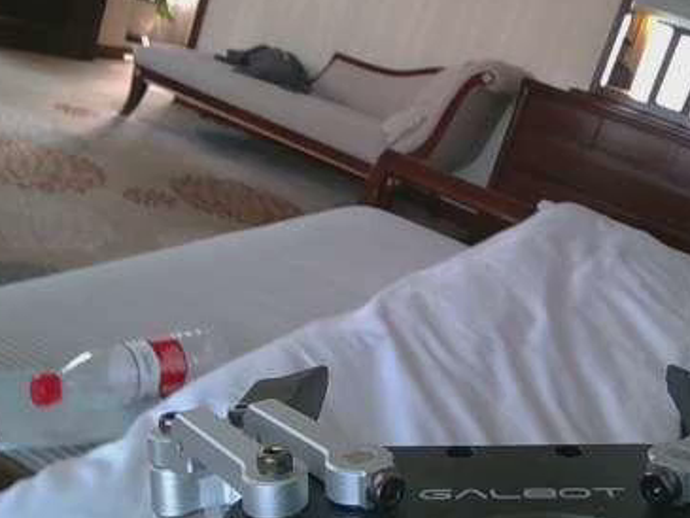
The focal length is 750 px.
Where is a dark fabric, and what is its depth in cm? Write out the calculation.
Pixel: (269, 63)
Opposite edges: (229, 49), (307, 77)
Size in pixels = sqrt((307 - 229)**2 + (77 - 49)**2) = 83 px
Physical size ~ 45.6 cm
Depth = focal length * physical size / size in pixels = 750 * 45.6 / 83 = 412.0 cm
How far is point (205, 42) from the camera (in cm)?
436.4
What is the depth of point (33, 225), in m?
2.18
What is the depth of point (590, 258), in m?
1.43
